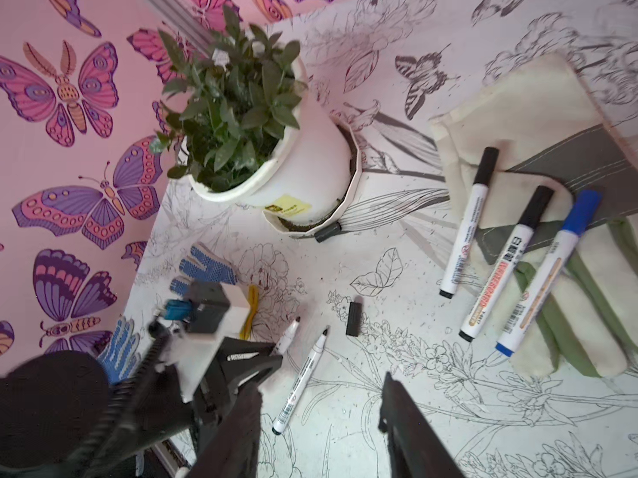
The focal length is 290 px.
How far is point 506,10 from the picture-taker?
315 mm

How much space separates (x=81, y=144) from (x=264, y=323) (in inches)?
20.55

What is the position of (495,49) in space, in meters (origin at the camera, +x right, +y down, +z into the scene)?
(0.193, -0.194, 0.311)

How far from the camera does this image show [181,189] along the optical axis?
609 mm

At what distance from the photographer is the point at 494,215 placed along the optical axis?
26.7 cm

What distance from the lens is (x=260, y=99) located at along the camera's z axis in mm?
234

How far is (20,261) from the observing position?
0.546 m

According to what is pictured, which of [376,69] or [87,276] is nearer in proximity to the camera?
[376,69]

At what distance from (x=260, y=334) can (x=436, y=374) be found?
22.8 cm

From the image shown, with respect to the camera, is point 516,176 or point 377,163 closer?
point 516,176

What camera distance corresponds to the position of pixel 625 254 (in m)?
0.212

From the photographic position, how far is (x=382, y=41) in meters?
0.401

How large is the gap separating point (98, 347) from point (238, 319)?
64.8 centimetres

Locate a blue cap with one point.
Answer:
[581,210]

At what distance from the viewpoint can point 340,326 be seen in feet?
1.103

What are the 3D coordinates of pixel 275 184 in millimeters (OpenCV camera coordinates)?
(-42, -50, 284)

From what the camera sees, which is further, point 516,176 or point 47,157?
point 47,157

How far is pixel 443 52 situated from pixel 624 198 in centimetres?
23.7
